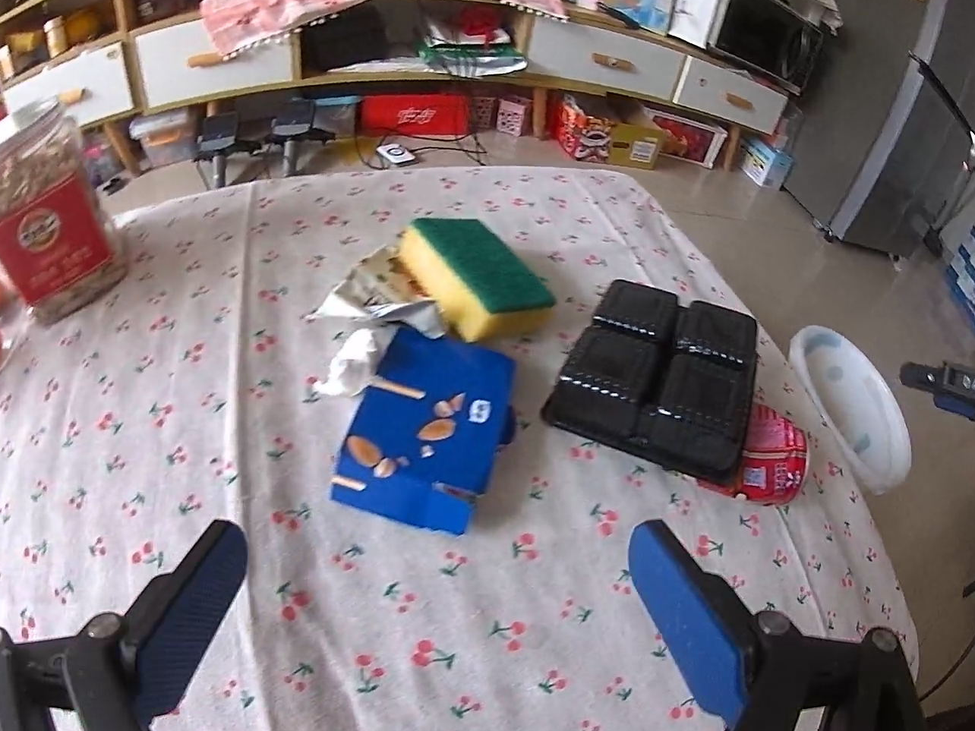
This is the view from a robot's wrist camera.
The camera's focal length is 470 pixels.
How much length does the green-yellow sponge have? Estimated 9.4 centimeters.
what is distance of the green-yellow sponge to the camera The green-yellow sponge sits about 24.5 centimeters away.
Tell me how far into the scene the bucket seen at column 837, row 395 sits, measured from the camera. Roughly 38.6 centimeters.
